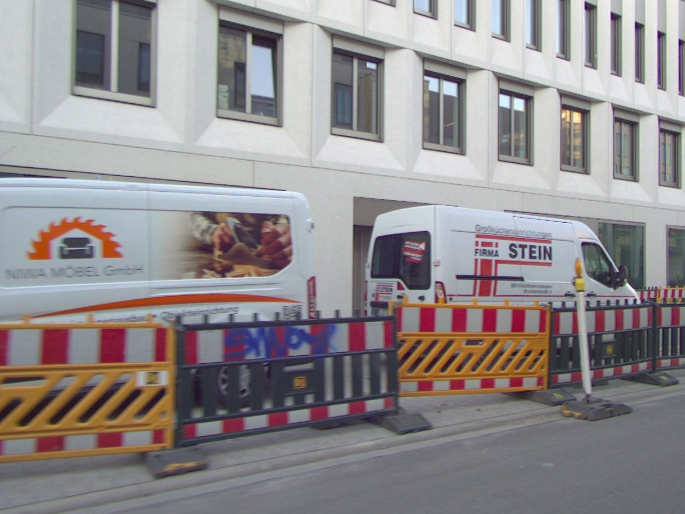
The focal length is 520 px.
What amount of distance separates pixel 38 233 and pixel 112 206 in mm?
716

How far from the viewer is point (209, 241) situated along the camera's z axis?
18.9ft

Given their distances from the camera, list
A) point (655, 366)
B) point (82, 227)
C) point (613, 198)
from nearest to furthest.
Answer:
point (82, 227)
point (655, 366)
point (613, 198)

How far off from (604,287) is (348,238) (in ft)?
17.0

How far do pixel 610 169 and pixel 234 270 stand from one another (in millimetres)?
15018

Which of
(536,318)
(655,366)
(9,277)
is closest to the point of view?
(9,277)

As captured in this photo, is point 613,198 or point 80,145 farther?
point 613,198

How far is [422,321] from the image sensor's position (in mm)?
5593

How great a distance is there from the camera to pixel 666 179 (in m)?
18.7

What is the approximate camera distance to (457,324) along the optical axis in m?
5.76

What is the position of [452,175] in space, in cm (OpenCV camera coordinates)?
(278, -197, 1325)

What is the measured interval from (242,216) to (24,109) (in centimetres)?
512

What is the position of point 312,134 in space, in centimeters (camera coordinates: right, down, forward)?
(-66, -253, 1127)

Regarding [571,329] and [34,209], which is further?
[571,329]

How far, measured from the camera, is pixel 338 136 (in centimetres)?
1184

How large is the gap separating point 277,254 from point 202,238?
2.99ft

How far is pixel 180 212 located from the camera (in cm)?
566

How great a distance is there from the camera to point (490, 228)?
26.7ft

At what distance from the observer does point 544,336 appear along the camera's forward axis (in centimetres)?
626

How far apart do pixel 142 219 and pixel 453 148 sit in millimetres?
9961

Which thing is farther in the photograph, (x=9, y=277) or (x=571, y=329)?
(x=571, y=329)

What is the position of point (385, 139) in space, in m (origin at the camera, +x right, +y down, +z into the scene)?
(1.02, -2.66, 12.41)

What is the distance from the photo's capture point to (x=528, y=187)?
14666 millimetres
